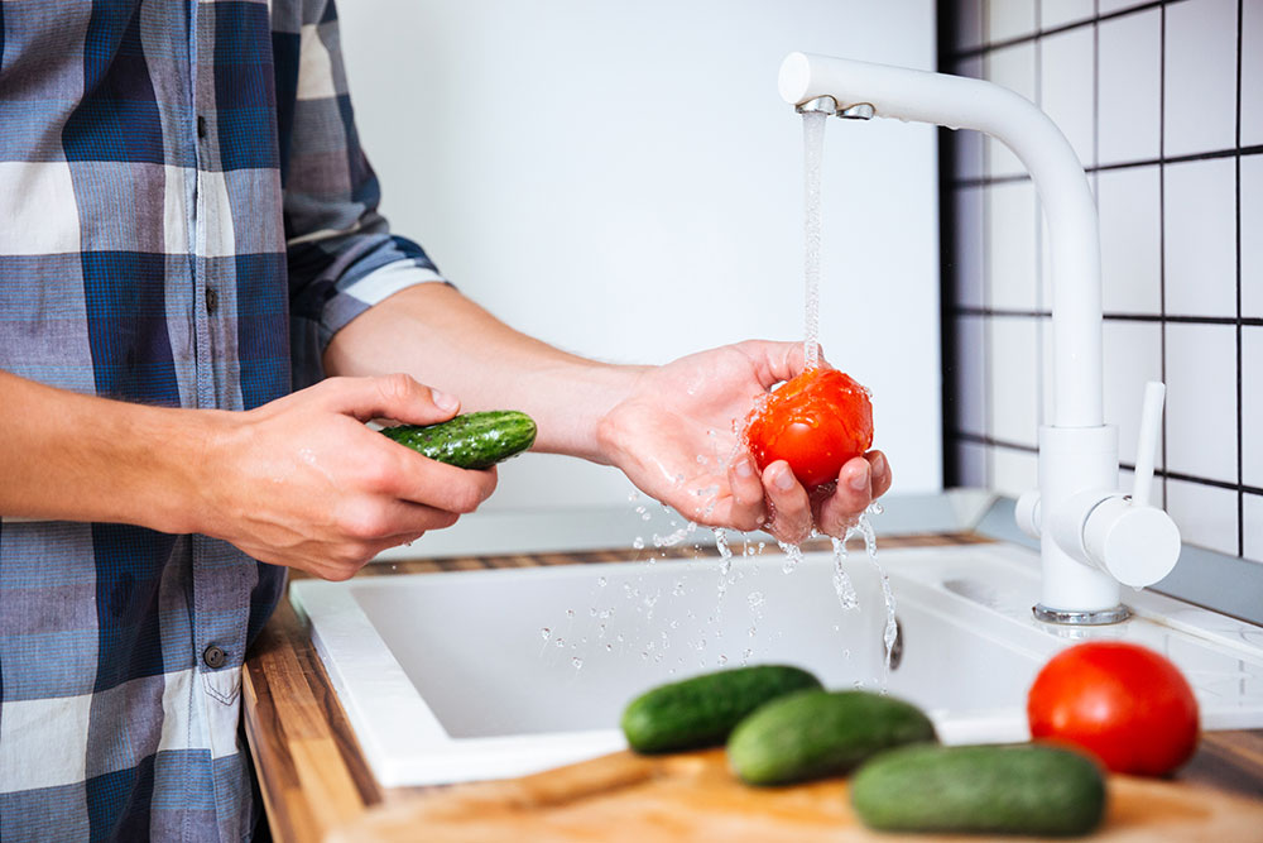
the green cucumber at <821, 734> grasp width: 3.5 cm
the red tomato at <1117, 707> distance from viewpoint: 82.9 cm
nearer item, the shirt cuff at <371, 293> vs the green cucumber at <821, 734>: The green cucumber
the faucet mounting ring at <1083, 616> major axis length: 5.5 cm
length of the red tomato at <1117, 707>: 7.3 cm
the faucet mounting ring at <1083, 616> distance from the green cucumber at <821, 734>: 35.6 cm
